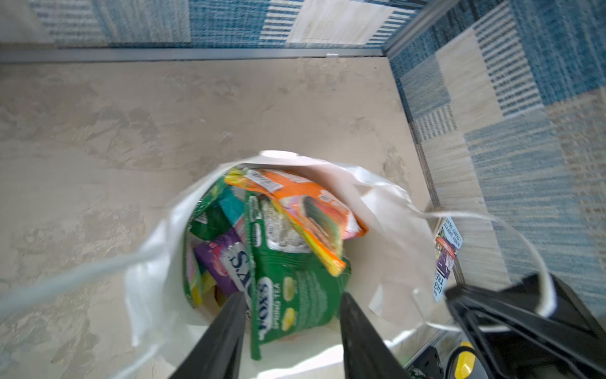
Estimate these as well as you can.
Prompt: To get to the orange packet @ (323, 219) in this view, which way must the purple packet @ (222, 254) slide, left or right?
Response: right

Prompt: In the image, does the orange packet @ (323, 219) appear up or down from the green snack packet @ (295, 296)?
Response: up

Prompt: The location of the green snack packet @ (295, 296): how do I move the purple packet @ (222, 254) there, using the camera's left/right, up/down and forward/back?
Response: right by 0.079 metres, then down by 0.025 metres, then back by 0.036 metres

